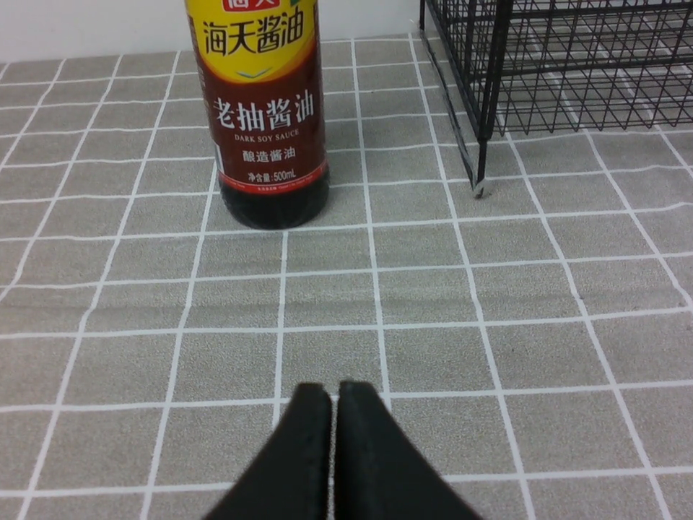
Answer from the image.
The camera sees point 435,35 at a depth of 55.5 cm.
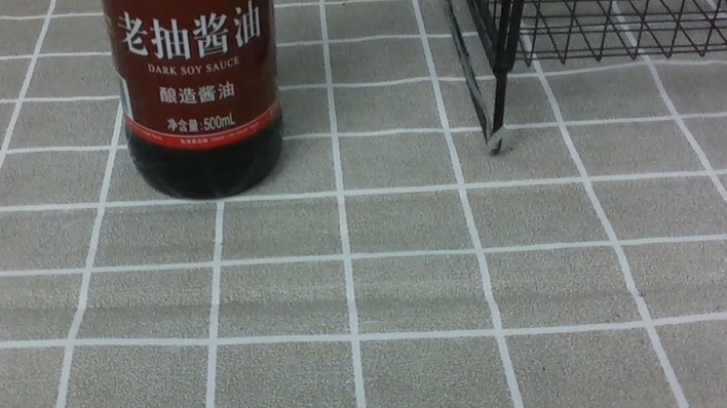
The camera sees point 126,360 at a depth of 30.0 cm.
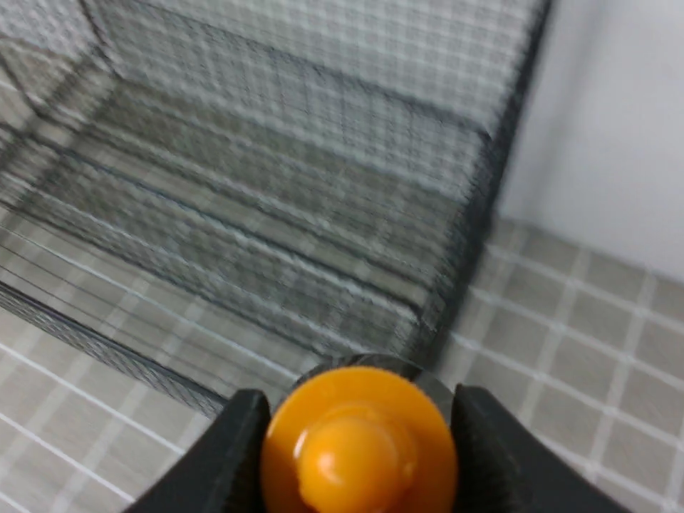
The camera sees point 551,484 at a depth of 8.1 cm.
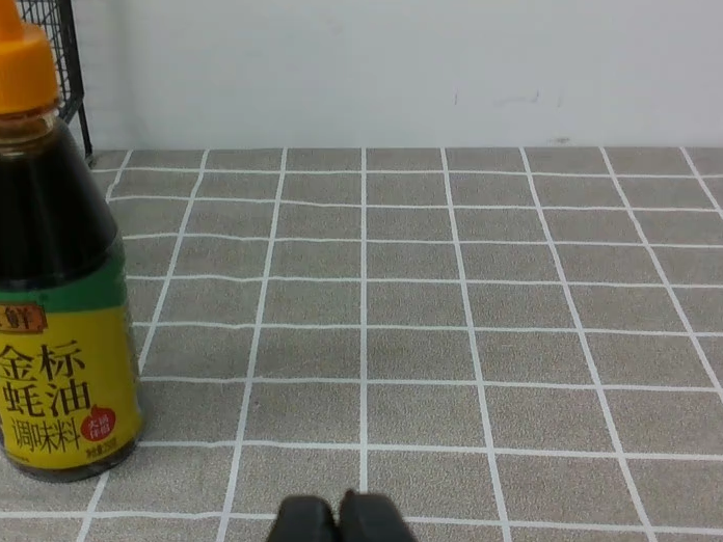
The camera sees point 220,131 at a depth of 59.2 cm.
